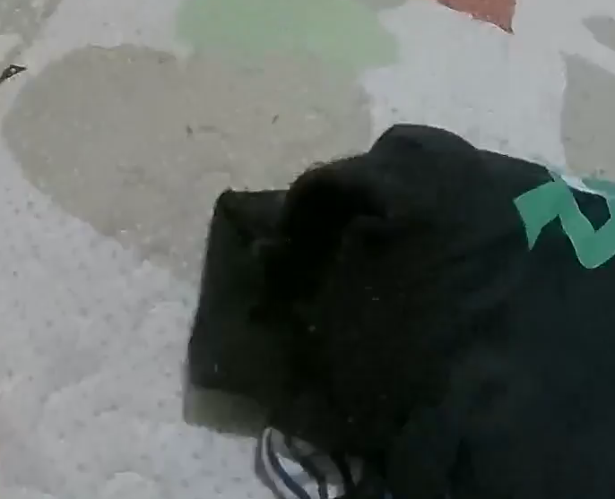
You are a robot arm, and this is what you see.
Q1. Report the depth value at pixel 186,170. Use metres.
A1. Estimated at 0.170 m.

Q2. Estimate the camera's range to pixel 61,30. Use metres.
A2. Its depth is about 0.193 m.

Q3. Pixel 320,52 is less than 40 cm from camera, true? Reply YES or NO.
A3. YES

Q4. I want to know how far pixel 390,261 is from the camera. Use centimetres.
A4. I'd say 13.5 cm.

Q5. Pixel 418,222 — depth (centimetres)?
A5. Looks like 13.7 cm.

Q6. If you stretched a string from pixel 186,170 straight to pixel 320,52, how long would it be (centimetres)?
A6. My estimate is 7.8 cm.

